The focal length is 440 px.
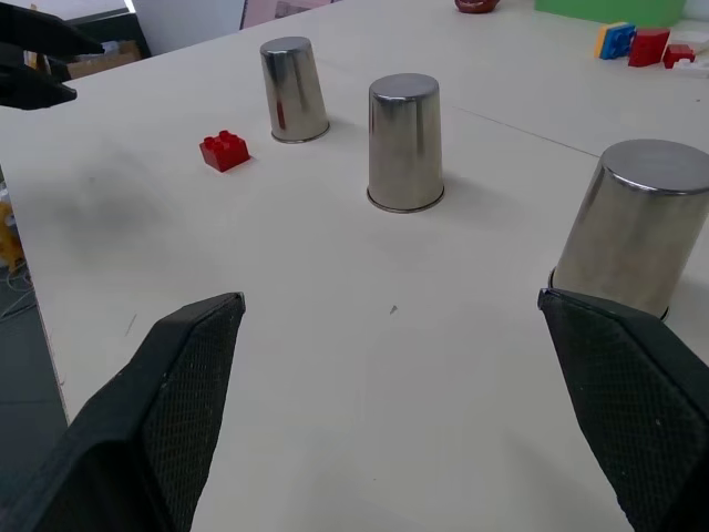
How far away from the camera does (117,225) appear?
1.080 ft

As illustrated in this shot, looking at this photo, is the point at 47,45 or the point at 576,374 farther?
the point at 47,45

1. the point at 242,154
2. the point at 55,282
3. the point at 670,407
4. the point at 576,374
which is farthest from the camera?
the point at 242,154

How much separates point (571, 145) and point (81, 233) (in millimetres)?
389

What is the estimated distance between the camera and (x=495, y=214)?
295 millimetres

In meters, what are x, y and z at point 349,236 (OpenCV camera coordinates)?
(0.000, -0.019, 0.292)

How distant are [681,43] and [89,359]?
665 millimetres

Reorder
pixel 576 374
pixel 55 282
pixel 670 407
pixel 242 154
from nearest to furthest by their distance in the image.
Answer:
pixel 670 407
pixel 576 374
pixel 55 282
pixel 242 154

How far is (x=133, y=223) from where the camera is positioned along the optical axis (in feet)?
1.077

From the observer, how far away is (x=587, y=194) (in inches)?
8.01

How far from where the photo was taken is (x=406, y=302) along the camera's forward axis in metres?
0.241

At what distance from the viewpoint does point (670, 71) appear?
45.0 centimetres

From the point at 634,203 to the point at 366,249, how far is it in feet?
0.485

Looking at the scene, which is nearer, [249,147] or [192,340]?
[192,340]

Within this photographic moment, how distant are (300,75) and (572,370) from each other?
352mm

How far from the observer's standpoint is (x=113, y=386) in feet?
0.207

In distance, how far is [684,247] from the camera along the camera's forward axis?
0.612ft

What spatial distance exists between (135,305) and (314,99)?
0.239 metres

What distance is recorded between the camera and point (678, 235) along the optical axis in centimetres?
18.1

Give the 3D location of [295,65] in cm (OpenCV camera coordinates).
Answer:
(-4.6, -16.9, 36.9)

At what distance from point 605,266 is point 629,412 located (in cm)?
15.3

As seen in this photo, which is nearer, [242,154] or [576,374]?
[576,374]

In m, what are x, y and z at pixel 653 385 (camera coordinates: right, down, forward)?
(0.046, 0.018, 0.065)
